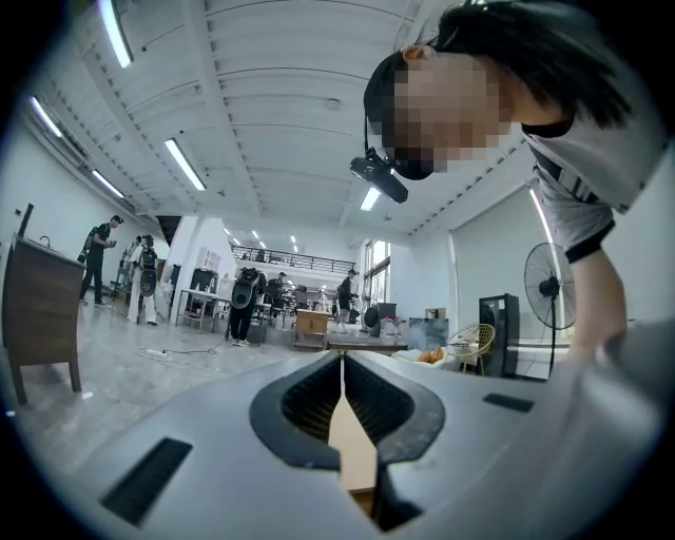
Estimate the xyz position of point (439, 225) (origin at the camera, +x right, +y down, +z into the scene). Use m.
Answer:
(2.060, -0.956, 2.913)

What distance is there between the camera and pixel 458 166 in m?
1.757

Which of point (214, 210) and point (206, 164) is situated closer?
point (206, 164)

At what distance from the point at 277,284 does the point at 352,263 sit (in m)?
3.462

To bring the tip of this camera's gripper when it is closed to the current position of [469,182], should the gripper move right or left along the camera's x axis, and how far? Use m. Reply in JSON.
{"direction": "right", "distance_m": 2.139}

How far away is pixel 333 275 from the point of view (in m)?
6.147

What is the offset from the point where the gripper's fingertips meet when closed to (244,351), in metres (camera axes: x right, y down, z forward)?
(-1.484, 1.194, 1.970)

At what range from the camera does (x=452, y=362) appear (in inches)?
52.77

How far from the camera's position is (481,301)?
154.3 centimetres

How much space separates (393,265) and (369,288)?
1589mm

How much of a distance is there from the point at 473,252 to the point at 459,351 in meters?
1.810

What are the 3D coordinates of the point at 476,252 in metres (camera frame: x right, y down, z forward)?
(2.457, -0.336, 2.338)

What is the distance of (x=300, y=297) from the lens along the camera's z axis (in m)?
4.061

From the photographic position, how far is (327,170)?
7.396ft

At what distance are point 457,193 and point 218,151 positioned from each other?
13.311 ft

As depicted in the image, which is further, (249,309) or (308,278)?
(308,278)

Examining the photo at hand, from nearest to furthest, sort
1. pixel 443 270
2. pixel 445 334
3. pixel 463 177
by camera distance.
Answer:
pixel 463 177 < pixel 445 334 < pixel 443 270

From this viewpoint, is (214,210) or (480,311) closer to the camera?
(480,311)

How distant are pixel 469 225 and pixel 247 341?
483.4 cm

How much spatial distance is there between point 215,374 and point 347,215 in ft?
10.569

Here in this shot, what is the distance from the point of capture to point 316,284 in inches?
235.86

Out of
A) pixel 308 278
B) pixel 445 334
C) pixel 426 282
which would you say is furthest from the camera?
pixel 308 278

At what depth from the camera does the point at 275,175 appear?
2.384 metres

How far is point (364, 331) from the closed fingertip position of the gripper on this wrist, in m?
4.879

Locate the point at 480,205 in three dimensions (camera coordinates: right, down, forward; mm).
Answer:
(2431, -1145, 2095)

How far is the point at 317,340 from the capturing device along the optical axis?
115.53 inches

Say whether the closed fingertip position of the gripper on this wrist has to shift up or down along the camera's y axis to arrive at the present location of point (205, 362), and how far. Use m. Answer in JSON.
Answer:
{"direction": "down", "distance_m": 0.981}
